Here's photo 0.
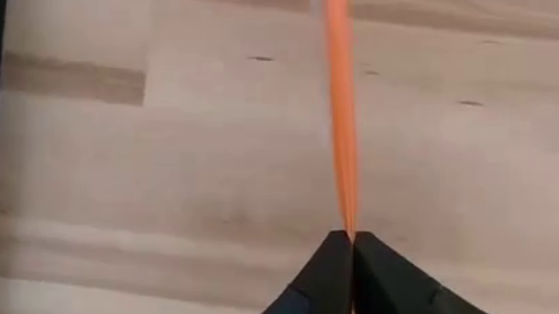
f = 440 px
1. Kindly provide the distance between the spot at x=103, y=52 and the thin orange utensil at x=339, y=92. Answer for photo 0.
approximately 8.6 cm
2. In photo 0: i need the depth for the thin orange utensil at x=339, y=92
approximately 15.9 cm
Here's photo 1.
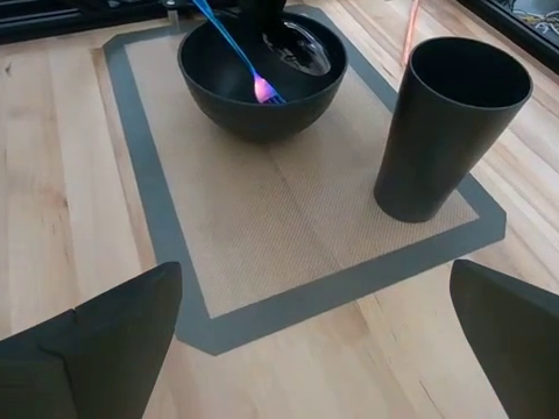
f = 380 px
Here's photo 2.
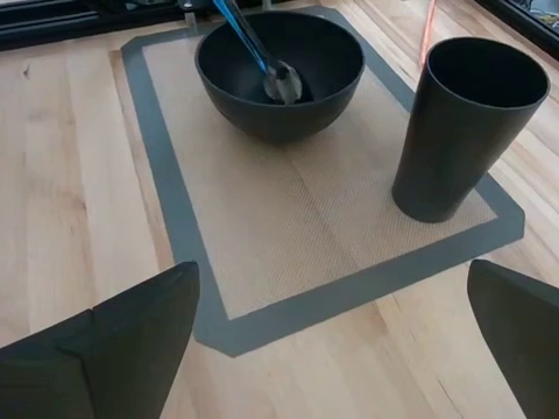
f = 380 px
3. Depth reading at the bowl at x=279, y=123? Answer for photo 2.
approximately 31.0 cm
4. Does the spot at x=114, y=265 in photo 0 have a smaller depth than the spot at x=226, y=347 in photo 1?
yes
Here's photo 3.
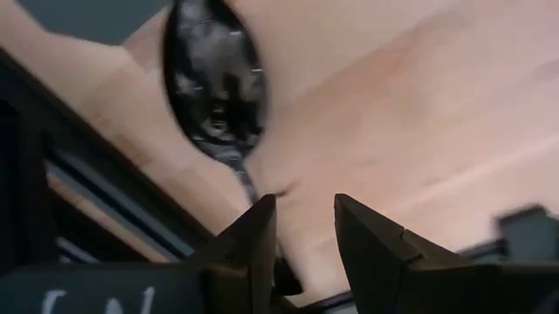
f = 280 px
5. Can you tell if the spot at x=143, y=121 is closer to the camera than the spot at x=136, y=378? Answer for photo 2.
no
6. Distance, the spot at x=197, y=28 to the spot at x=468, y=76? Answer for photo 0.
approximately 10.0 cm
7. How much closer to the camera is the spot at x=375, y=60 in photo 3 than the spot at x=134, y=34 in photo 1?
35.4 cm
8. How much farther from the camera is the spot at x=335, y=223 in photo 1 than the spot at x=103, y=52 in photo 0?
15.5 cm
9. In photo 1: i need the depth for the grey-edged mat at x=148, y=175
approximately 34.5 cm
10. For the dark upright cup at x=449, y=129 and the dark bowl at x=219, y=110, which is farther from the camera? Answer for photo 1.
the dark bowl
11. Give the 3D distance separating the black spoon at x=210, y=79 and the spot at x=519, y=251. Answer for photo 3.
approximately 23.2 cm
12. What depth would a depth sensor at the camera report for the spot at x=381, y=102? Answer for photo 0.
approximately 15.8 cm
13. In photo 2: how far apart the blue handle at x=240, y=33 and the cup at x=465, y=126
approximately 23.4 cm
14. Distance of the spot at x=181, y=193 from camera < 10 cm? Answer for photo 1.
no
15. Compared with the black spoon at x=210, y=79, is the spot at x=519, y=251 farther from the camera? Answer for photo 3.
yes
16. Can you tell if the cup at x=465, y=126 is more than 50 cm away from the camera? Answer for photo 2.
no
